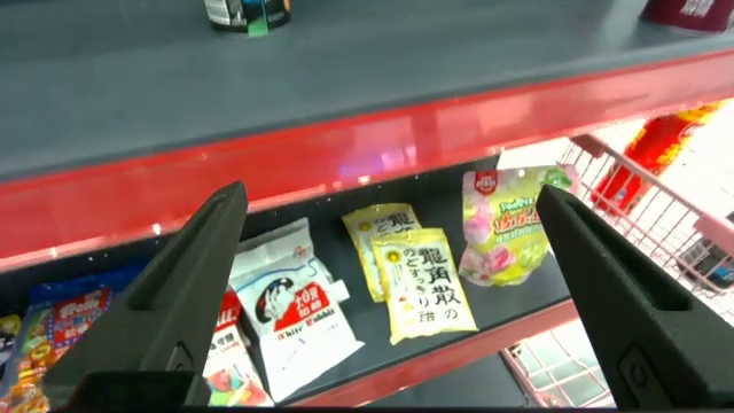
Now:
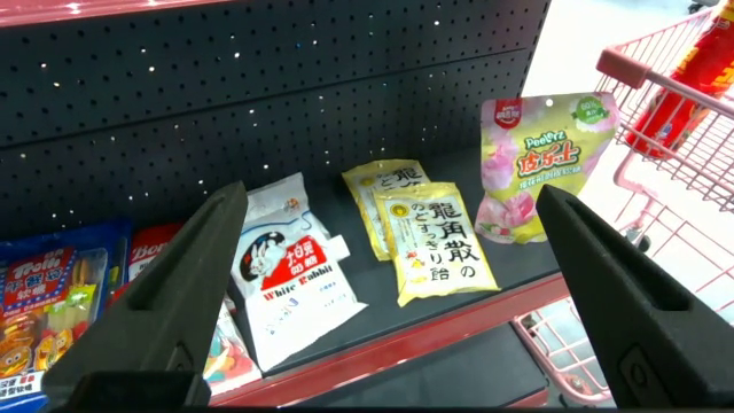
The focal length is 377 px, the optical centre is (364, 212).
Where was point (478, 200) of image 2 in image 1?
[462, 249]
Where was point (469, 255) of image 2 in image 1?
[453, 298]
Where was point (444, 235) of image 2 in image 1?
[431, 280]
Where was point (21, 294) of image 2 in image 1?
[68, 332]
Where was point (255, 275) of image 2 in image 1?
[268, 318]
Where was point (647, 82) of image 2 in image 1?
[605, 154]
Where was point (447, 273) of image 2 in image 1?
[433, 315]
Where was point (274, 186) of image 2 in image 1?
[283, 235]
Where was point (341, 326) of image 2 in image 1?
[342, 362]
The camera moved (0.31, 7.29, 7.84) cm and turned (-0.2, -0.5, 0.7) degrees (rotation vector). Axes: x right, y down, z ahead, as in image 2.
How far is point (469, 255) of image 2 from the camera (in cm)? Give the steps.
In image 1: (453, 298)
Lens distortion: small
With the camera's turn undone = (453, 298) rotated by (0.2, 0.5, -0.7) degrees = (457, 296)
Shift in y = 296 − 255 = 41 px
Pixels from centre = 296 − 212 = 84 px
Depth = (focal length × move down − pixels from centre × move ahead) / shift = (377 × 7.29 − 84 × 7.84) / 41 = (2748.33 − 658.56) / 41 = 2089.77 / 41 = 51.0 cm
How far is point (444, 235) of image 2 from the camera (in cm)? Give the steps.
In image 1: (431, 280)
Lens distortion: small
With the camera's turn undone = (431, 280) rotated by (0.2, 0.5, -0.7) degrees = (435, 278)
Shift in y = 278 − 235 = 43 px
Pixels from centre = 278 − 212 = 66 px
Depth = (focal length × move down − pixels from centre × move ahead) / shift = (377 × 7.29 − 66 × 7.84) / 43 = (2748.33 − 517.44) / 43 = 2230.89 / 43 = 51.9 cm
